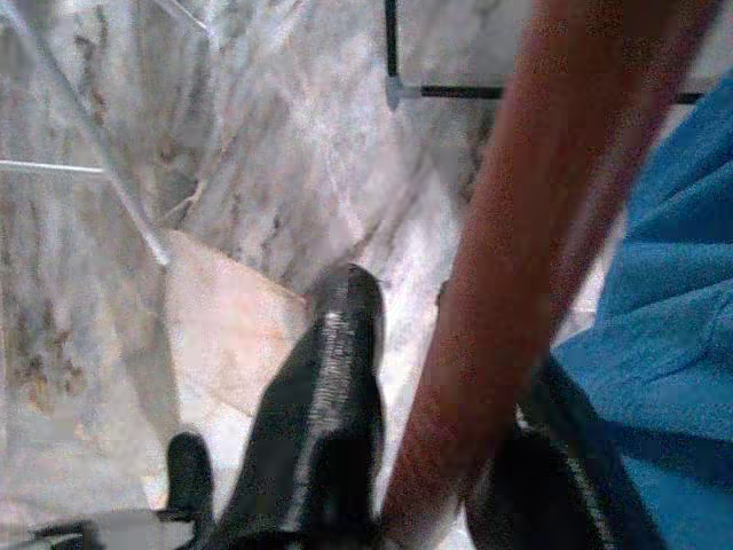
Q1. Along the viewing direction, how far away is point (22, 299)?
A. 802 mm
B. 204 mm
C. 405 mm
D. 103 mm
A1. A

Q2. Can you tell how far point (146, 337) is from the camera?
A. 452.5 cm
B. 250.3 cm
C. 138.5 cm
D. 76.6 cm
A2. D

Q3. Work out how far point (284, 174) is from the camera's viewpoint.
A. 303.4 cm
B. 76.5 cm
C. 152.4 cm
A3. B

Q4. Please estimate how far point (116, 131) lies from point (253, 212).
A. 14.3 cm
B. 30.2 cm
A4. B

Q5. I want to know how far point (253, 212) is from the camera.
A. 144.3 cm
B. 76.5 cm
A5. B

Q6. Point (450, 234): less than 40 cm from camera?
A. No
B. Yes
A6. A

